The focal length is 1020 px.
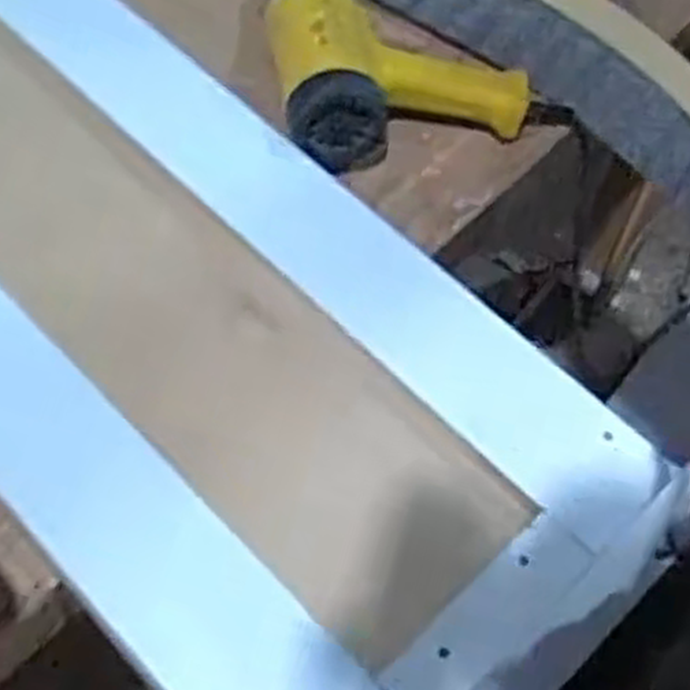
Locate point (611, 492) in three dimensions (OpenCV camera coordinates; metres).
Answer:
(0.152, 0.084, 0.578)

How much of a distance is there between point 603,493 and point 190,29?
0.502 metres

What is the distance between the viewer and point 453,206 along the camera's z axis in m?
0.742

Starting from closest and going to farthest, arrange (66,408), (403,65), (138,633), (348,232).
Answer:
(138,633), (66,408), (348,232), (403,65)

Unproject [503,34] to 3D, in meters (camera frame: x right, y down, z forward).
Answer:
(0.129, -0.253, 0.825)

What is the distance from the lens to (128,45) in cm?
74.9

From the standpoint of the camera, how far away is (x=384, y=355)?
0.636 m

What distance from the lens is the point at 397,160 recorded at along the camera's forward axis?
77.5 cm

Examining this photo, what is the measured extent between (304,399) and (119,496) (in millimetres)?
132

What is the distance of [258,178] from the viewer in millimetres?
690

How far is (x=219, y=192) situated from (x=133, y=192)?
0.204ft

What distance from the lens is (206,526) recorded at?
1.831ft

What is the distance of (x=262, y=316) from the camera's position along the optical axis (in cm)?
66.4

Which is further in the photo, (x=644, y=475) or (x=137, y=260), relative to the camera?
(x=137, y=260)

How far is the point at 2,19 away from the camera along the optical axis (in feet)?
2.504

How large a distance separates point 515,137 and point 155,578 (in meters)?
0.431

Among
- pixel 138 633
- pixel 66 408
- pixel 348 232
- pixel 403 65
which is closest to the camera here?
pixel 138 633

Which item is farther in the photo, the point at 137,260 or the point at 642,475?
the point at 137,260

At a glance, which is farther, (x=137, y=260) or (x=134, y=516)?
(x=137, y=260)

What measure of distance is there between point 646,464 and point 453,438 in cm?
11.3

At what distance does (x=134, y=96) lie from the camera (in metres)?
0.721

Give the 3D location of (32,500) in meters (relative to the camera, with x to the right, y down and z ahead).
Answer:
(-0.174, 0.086, 0.573)

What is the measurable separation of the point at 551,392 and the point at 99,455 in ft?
0.886
